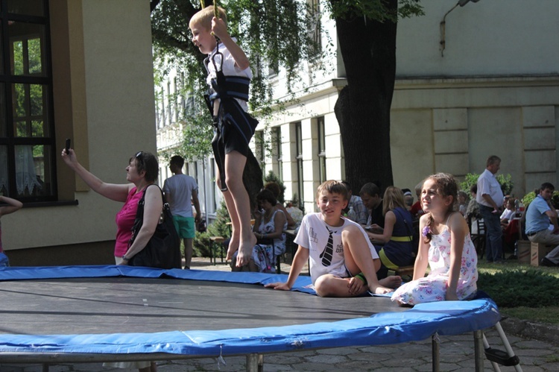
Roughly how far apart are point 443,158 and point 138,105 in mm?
13400

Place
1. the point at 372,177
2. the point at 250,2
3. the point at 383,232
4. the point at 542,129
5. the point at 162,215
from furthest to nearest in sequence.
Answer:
the point at 542,129 → the point at 250,2 → the point at 372,177 → the point at 383,232 → the point at 162,215

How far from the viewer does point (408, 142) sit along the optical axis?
21.7 meters

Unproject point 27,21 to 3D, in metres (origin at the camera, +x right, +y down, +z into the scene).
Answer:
(-3.03, -1.98, 9.35)

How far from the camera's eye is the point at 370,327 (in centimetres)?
379

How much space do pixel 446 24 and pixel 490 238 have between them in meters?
9.62

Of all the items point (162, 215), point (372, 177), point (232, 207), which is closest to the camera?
point (232, 207)

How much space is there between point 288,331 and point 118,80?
6708 mm

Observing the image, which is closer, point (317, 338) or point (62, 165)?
point (317, 338)

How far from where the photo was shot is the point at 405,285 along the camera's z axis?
193 inches

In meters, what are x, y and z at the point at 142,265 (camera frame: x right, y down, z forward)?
(-1.20, 0.69, 6.79)

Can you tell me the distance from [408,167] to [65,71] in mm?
13824

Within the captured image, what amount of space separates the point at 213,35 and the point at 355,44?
25.8 feet

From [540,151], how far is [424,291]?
1878 centimetres

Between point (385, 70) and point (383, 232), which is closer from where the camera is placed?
point (383, 232)

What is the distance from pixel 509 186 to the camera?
1934 cm

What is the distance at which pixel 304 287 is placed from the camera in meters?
6.02

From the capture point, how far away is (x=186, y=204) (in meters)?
11.9

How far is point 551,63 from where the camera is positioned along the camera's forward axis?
22.6 meters

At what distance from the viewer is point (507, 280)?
9664 millimetres

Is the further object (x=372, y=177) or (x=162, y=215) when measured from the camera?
(x=372, y=177)

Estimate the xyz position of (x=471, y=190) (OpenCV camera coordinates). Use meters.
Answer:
(3.83, 0.09, 15.53)

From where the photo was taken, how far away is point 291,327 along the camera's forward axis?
148 inches
